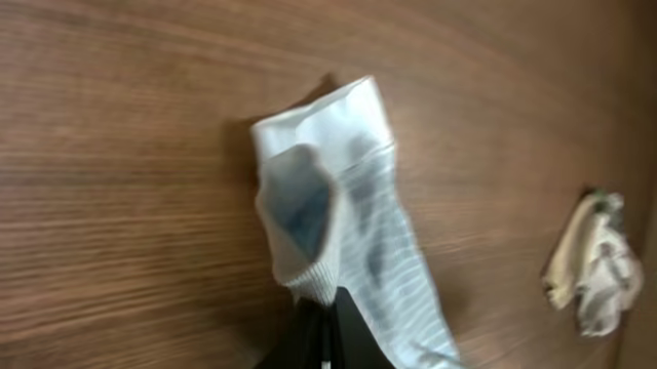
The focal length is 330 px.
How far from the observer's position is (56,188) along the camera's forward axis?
0.110 meters

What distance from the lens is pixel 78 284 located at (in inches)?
4.63

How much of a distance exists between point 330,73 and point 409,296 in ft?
0.500

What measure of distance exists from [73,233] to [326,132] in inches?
4.33

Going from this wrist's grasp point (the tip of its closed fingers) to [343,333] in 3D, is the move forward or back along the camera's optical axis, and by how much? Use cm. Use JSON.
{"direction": "back", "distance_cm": 2.9}

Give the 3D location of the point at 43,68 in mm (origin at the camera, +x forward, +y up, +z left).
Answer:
(103, 37, 90)

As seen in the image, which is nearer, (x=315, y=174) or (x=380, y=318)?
(x=315, y=174)

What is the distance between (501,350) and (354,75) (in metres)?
0.318

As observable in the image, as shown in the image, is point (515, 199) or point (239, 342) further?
point (515, 199)

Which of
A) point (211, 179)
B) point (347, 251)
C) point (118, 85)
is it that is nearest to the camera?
point (118, 85)

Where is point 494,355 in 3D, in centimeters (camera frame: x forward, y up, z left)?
(32.5, -16.7, -16.3)

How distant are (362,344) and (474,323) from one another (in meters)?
0.274

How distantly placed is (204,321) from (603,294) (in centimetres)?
53.4

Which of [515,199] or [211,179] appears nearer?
[211,179]

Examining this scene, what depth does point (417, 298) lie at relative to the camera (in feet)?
0.749

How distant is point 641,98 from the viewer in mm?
463

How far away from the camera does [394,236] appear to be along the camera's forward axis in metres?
0.206

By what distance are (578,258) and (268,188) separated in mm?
413

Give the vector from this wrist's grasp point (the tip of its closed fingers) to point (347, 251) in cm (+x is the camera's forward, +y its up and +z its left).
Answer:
(9.2, -0.3, -1.1)

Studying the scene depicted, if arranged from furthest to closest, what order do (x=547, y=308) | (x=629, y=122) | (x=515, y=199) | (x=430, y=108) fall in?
(x=629, y=122)
(x=547, y=308)
(x=515, y=199)
(x=430, y=108)

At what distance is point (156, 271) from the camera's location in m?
0.132

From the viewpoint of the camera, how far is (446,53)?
211mm

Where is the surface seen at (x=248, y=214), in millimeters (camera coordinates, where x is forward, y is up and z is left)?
(151, -13, 36)

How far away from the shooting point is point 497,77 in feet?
0.816

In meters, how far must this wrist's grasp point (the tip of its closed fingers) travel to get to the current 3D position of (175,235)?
0.074

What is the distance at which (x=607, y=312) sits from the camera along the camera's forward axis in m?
0.460

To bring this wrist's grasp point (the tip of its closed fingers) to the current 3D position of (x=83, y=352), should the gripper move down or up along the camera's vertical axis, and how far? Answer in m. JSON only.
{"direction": "down", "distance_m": 0.028}
